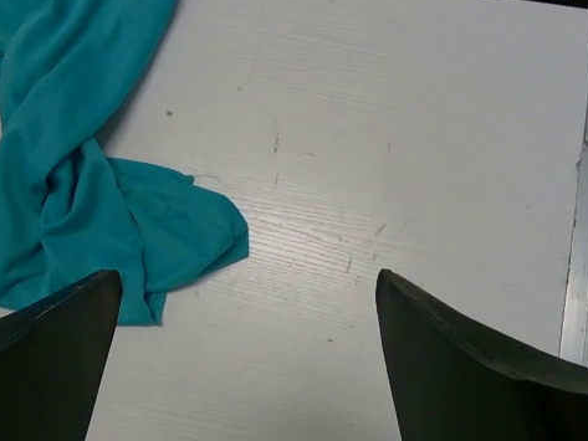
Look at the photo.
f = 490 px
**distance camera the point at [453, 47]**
19.0 inches.

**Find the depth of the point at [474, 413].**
3.3 inches.

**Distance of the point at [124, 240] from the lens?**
17.2 inches.

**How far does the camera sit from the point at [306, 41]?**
19.3 inches.

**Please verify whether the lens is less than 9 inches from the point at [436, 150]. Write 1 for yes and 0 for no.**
0

